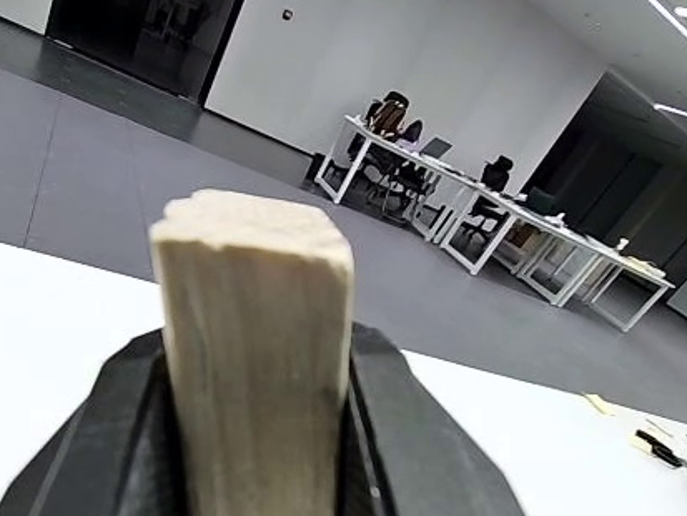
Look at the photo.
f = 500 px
does the camera sit more than 0.04 m from point x=143, y=463
Yes or no?
=> yes
Give the depth of point x=406, y=460 relative to the camera.
=> I'd estimate 0.059 m.
Please determine how far apart point x=7, y=252 and point x=75, y=428 are.
=> Roughly 0.440 m.
What is the distance between the camera and point x=52, y=468?
=> It's about 0.055 m away.
Range to point x=75, y=428?
=> I'd estimate 0.059 m.
